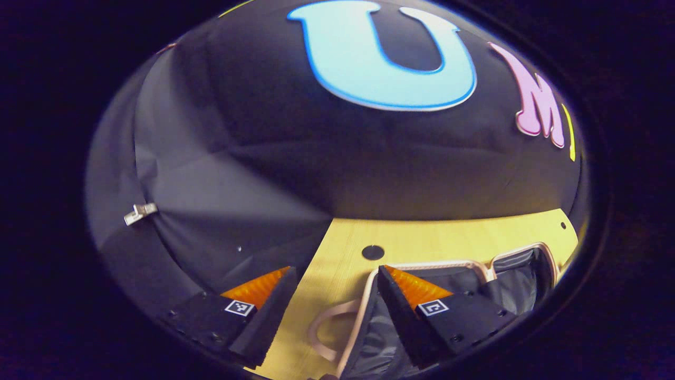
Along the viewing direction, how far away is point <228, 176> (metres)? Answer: Approx. 0.348 m.
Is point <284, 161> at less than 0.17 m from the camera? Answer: No.
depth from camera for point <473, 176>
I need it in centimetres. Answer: Approx. 26.9 cm.
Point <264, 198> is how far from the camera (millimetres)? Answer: Approx. 396 mm.
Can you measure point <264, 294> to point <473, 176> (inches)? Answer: Approx. 15.8 in.
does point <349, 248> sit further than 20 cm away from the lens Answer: Yes.
